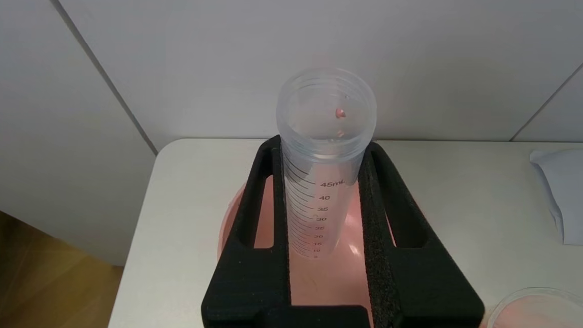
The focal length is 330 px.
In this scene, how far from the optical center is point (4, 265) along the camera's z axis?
42.35 inches

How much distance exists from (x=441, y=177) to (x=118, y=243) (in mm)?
747

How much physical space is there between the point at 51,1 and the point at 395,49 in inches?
9.80

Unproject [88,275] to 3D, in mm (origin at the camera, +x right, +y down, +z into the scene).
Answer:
(-649, 356, 1044)

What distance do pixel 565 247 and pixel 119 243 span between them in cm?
83.1

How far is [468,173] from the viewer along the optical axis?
336 millimetres

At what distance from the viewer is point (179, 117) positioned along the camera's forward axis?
1.080 ft

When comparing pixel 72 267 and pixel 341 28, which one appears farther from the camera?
pixel 72 267

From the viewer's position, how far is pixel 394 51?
0.839ft

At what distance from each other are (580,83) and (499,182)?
0.359 feet

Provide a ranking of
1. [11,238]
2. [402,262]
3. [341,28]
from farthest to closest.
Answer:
[11,238]
[341,28]
[402,262]

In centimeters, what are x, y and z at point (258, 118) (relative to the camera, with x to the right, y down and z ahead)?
(-3.3, -4.6, 33.0)

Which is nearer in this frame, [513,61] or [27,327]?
[513,61]

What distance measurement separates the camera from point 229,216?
237 millimetres

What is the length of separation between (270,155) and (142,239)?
0.241m

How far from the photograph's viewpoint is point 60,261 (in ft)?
3.514

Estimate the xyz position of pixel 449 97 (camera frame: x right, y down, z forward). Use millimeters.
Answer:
(146, -61, 300)

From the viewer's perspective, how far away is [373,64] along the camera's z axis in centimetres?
26.7

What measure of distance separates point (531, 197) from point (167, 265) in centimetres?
35.5

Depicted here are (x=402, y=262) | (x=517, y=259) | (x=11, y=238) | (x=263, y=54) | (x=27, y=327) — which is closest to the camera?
(x=402, y=262)

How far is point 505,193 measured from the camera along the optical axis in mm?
324

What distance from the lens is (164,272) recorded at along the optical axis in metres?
0.292

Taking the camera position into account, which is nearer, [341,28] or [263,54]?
[341,28]
